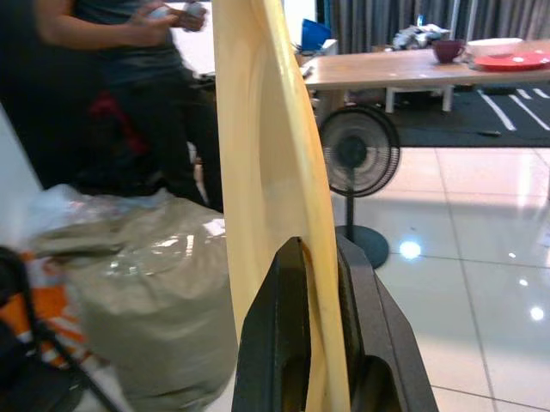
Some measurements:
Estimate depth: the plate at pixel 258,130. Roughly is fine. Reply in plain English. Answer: The range from the camera to the plate at pixel 258,130 is 0.16 meters.
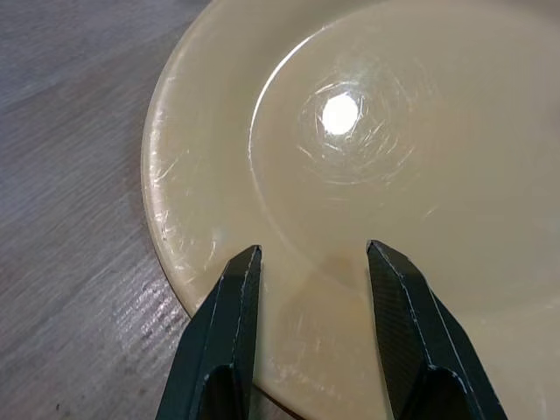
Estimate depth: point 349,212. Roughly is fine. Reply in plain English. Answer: The range from the camera to point 349,212 is 0.12 meters.
